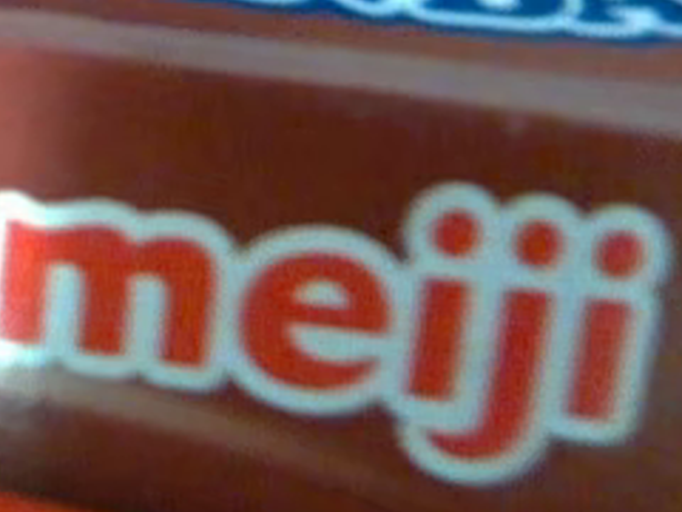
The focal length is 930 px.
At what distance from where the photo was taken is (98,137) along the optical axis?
0.136 feet

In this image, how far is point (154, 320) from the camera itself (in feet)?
0.145

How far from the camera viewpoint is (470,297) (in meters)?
0.046

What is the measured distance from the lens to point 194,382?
0.045 meters

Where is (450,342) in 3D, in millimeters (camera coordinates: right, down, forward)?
(5, 4, 47)

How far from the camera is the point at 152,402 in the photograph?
1.79 inches

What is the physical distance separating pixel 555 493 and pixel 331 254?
17mm

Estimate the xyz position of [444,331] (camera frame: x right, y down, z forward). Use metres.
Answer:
(0.005, 0.004, 0.046)

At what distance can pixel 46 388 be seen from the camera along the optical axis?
4.5 cm

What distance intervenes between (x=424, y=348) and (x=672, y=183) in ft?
0.044

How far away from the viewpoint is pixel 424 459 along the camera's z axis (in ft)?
0.158

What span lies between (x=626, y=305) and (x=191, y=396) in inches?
0.83

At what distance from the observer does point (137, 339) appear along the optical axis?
44mm

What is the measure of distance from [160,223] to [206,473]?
14 mm

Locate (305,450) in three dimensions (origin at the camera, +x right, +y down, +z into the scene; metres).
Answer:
(-0.002, 0.010, 0.047)

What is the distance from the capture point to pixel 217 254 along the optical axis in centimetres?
4.4
